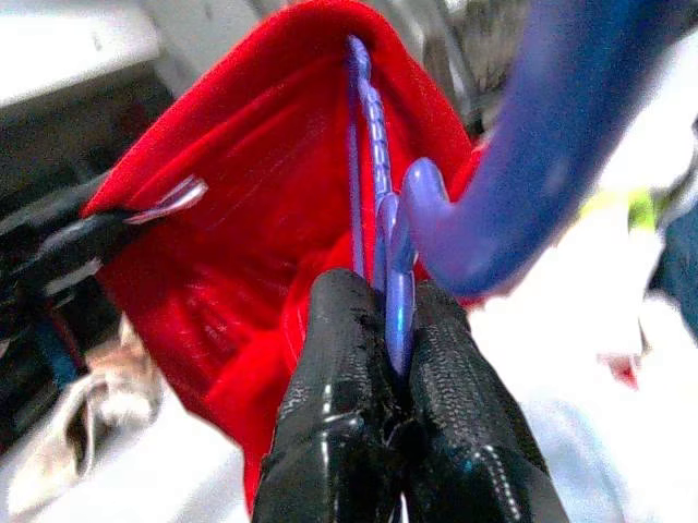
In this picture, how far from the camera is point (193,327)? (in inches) 8.0
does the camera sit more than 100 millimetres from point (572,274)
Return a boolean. True
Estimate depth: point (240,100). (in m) 0.183
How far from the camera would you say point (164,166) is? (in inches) 7.3
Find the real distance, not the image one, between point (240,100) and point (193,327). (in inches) 4.0
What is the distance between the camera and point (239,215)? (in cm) 20.7
